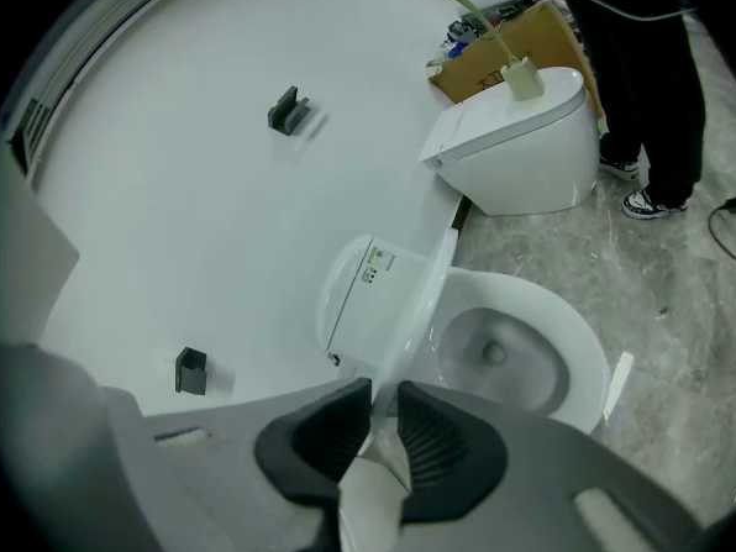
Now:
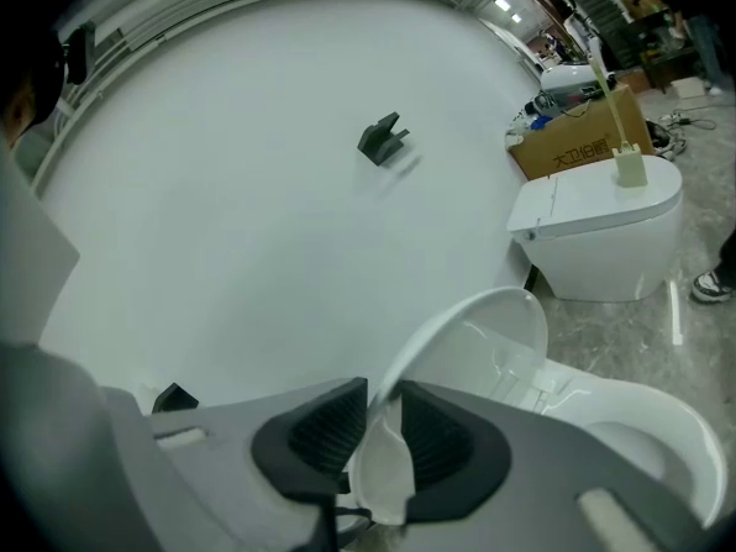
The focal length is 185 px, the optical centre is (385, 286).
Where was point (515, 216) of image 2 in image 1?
[427, 146]
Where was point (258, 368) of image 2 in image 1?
[239, 315]
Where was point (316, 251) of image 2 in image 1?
[256, 219]
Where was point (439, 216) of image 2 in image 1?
[352, 163]
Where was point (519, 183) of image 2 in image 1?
[440, 111]
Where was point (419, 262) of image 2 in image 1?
[340, 206]
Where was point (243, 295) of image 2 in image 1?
[215, 266]
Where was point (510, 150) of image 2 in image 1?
[432, 80]
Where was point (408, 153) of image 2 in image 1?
[315, 116]
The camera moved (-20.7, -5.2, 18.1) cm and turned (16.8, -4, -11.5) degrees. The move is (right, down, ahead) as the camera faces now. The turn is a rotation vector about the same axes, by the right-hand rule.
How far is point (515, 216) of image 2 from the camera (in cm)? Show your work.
Same point in image 1: (427, 146)
Lens distortion: too large to triangulate
Estimated depth ≈ 66.7 cm
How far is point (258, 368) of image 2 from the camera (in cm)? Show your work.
Same point in image 1: (239, 315)
Lens distortion: too large to triangulate
Estimated depth ≈ 45.4 cm
